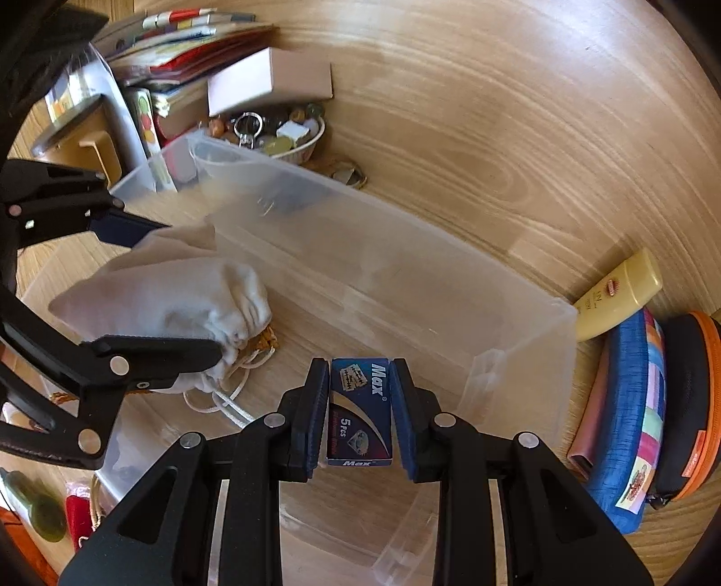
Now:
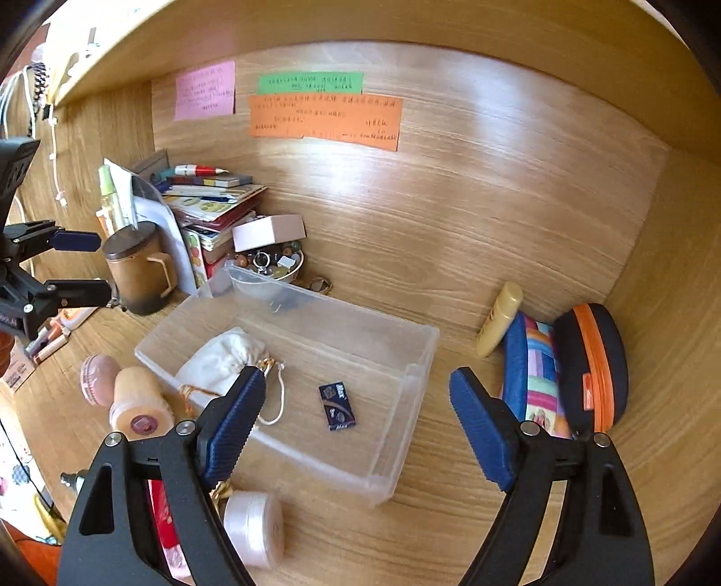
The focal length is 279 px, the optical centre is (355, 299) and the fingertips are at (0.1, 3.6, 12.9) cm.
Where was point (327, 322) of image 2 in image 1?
[356, 245]
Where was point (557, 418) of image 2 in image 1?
[649, 474]
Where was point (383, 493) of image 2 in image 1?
out of view
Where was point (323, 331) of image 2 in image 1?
[347, 260]
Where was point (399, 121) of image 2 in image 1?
out of view
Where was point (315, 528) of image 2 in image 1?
out of view
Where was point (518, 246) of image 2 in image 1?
[663, 199]
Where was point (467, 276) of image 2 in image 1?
[586, 213]
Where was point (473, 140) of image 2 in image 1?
out of view
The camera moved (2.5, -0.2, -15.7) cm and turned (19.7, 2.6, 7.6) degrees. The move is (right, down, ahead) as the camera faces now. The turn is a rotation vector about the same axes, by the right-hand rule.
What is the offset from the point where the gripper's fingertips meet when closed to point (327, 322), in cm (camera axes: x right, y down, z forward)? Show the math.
In image 1: (356, 245)
Lens distortion: small
Corrected for the turn = (356, 245) rotated by (-19.7, -2.6, -7.6) degrees = (343, 343)
Disparity in y = 343 − 322 = 21 px
Pixels from centre = 343 − 299 = 44 px
Depth = (focal length × move down − pixels from centre × move ahead) / disparity = (279 × (-0.2) − 44 × (-15.7)) / 21 = (-55.8 − (-690.8)) / 21 = 635 / 21 = 30.2 cm
Right of the camera = (x − centre x) × depth / focal length = (327 − 355) × 30.2 / 279 = -3.0 cm
Down from the camera = (y − centre y) × depth / focal length = (322 − 299) × 30.2 / 279 = 2.5 cm
From the fingertips = (right, down, depth) − fingertips = (-3.0, 2.5, 30.2) − (0.1, 3.6, 12.9) = (-3.1, -1.1, 17.3) cm
If I closed now, would that point be between the fingertips? no
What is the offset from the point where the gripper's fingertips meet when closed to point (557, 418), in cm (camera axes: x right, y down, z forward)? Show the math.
In image 1: (649, 474)
Lens distortion: too large to triangulate
Depth by eye ≈ 20.1 cm
Right of the camera ≈ 19.8 cm
Down from the camera ≈ 11.7 cm
From the fingertips = (right, down, depth) − fingertips = (19.8, 11.7, 20.1) − (0.1, 3.6, 12.9) = (19.7, 8.1, 7.2) cm
If I closed now, would that point be between the fingertips? no
